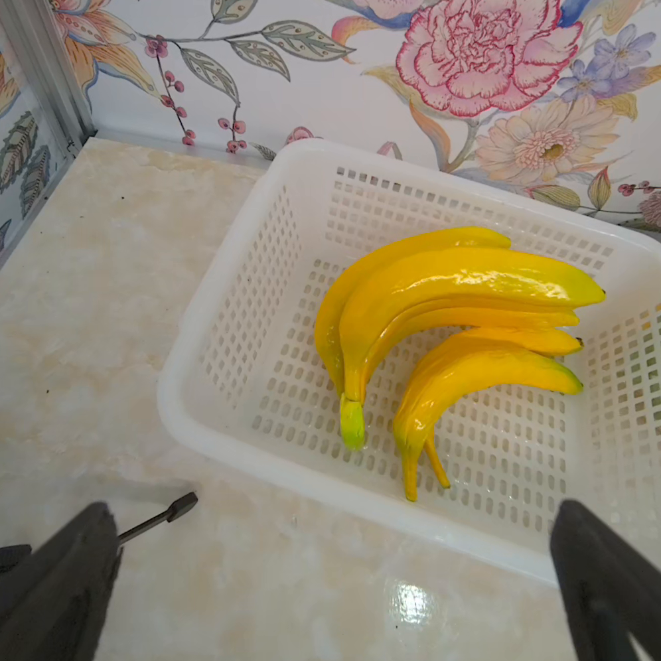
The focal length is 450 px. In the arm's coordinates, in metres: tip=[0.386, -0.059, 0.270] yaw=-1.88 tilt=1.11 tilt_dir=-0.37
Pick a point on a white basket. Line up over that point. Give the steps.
White basket: pixel (464, 535)
Spot straight below the gripper: (292, 596)
Error right in the image ≈ 0.088 m
Error up in the image ≈ 0.021 m
Image right, in the arm's axes = (cos(yaw), sin(yaw)) = (cos(-1.88), sin(-1.88)) = (-0.304, -0.953)
Image up, in the arm's axes = (-sin(yaw), cos(yaw)) = (0.953, -0.304)
Move = error right × image right + error up × image up = 0.088 × (-0.304, -0.953) + 0.021 × (0.953, -0.304) = (-0.007, -0.090) m
Target = tip + move = (0.386, -0.059) + (-0.007, -0.090) = (0.379, -0.149) m
Distance to move = √((-0.007)² + (-0.090)²) = 0.090 m
Lined up to begin with (within 0.02 m)? 0.090 ≥ 0.02, so no
